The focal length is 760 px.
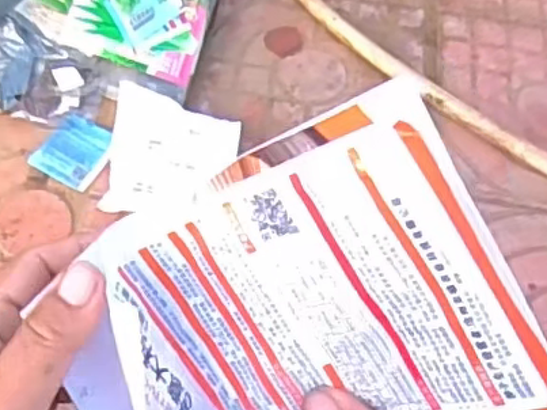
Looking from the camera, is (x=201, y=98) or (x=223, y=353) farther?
(x=201, y=98)

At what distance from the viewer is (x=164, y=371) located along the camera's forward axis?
0.31 metres

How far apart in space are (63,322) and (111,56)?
0.77 metres

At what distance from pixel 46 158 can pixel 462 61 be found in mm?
550

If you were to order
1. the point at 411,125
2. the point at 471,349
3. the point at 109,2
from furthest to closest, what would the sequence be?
the point at 109,2 > the point at 471,349 > the point at 411,125

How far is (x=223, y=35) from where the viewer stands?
104.2 cm

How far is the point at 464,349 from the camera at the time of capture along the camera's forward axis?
27.3cm

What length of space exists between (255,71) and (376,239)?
2.558 feet

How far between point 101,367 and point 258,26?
2.676 ft

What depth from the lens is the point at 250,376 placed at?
0.32m

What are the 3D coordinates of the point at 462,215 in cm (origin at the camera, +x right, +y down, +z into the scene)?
(5.9, 0.3, 24.6)

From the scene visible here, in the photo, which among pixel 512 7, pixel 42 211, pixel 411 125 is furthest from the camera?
pixel 512 7

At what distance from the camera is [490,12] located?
3.575ft

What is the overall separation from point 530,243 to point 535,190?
77 millimetres

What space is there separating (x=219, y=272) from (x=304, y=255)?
0.04 metres

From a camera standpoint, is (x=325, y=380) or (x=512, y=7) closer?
(x=325, y=380)

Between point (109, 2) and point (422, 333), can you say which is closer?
point (422, 333)

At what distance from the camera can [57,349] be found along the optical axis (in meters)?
0.26

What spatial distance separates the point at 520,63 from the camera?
1.04 m

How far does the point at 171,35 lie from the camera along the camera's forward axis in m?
0.99

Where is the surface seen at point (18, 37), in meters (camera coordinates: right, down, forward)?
(-0.336, -0.221, 0.974)

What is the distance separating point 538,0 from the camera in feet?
3.65

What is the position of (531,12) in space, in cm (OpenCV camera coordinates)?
(35.7, -26.8, 109.7)
